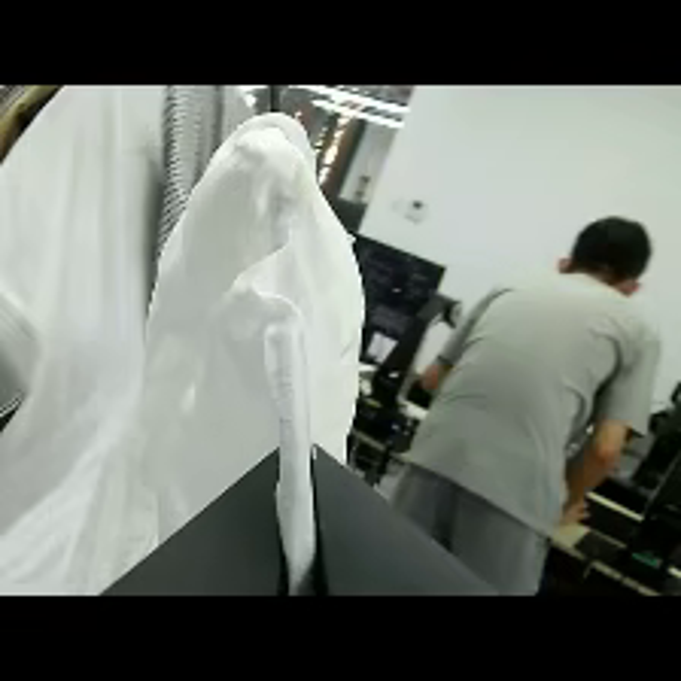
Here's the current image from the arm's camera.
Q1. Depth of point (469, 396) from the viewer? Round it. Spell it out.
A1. One hundred sixty-two centimetres

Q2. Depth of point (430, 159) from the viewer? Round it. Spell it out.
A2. Four hundred centimetres

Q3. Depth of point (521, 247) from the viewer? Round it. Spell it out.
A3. Three hundred sixty-four centimetres

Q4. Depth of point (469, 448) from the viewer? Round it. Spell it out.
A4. One hundred fifty-nine centimetres

